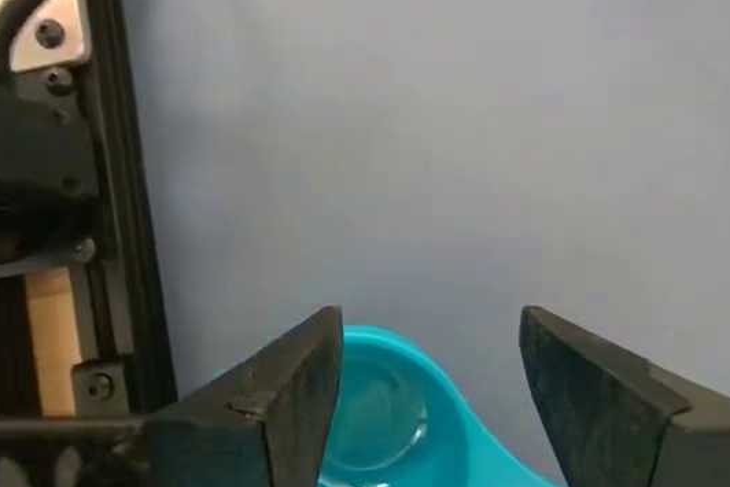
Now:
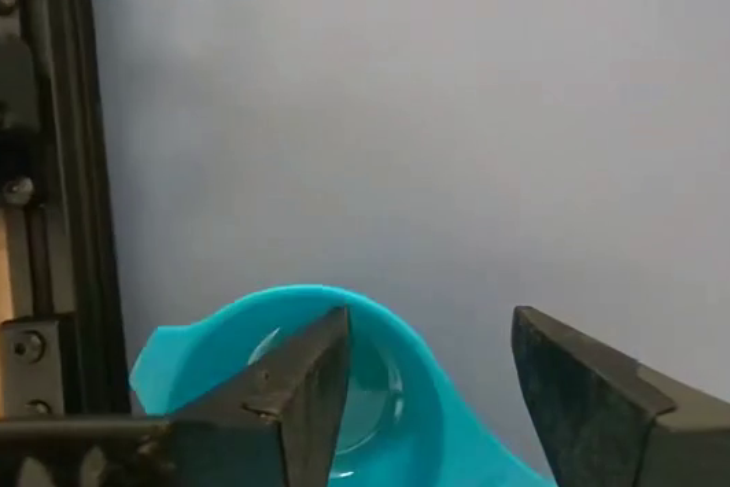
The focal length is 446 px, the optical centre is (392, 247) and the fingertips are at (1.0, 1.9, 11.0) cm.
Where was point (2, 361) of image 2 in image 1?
[76, 402]
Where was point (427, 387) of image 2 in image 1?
[451, 412]
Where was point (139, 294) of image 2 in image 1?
[184, 332]
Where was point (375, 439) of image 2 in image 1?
[402, 459]
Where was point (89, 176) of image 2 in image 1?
[138, 229]
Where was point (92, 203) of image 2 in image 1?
[142, 254]
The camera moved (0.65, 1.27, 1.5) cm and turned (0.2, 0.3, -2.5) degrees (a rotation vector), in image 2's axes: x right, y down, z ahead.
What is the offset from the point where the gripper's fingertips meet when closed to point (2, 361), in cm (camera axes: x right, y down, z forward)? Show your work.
Same point in image 1: (76, 402)
Lens distortion: small
Corrected for the turn = (76, 402) rotated by (-0.2, -0.3, 2.5) degrees = (66, 390)
Parallax in x = 66 − 2 = 64 px
Pixels from centre = 66 − 392 = -326 px
Depth = (focal length × move right − pixels from centre × move ahead) ÷ parallax = (446 × 0.65 − (-326) × 1.5) ÷ 64 = (289.9 − (-489)) ÷ 64 = 778.9 ÷ 64 = 12.2 cm
Right of the camera ≈ -10.8 cm
Down from the camera ≈ 3.2 cm
From the fingertips = (right, down, depth) − fingertips = (-10.8, 3.2, 12.2) − (1.0, 1.9, 11.0) = (-11.8, 1.3, 1.2) cm
Between the fingers? no
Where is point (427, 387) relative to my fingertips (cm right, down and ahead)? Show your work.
Same point in image 1: (451, 412)
Lens distortion: small
Corrected for the turn = (451, 412) rotated by (-0.2, -0.3, 2.5) degrees = (441, 416)
Parallax in y = 416 − 387 = 29 px
Pixels from centre = 416 − 247 = 169 px
Depth = (focal length × move down − pixels from centre × move ahead) ÷ parallax = (446 × 1.27 − 169 × 1.5) ÷ 29 = (566.42 − 253.5) ÷ 29 = 312.92 ÷ 29 = 10.8 cm
Right of the camera = (x − centre x) × depth ÷ focal length = (427 − 392) × 10.8 ÷ 446 = 0.8 cm
Down from the camera = (y − centre y) × depth ÷ focal length = (387 − 247) × 10.8 ÷ 446 = 3.4 cm
From the fingertips = (right, down, depth) − fingertips = (0.8, 3.4, 10.8) − (1.0, 1.9, 11.0) = (-0.2, 1.5, -0.2) cm
Between the fingers? maybe
